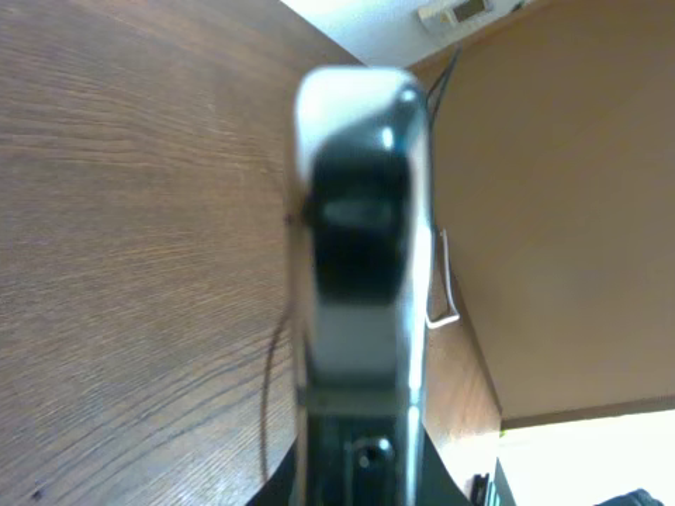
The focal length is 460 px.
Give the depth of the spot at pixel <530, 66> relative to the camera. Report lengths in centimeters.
83.7
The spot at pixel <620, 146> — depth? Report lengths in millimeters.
788
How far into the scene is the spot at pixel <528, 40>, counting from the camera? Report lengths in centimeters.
83.3
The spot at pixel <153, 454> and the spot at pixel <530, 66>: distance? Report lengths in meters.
0.882
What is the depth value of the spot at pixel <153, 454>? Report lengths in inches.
9.4
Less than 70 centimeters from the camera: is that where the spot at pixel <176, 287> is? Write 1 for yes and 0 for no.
1
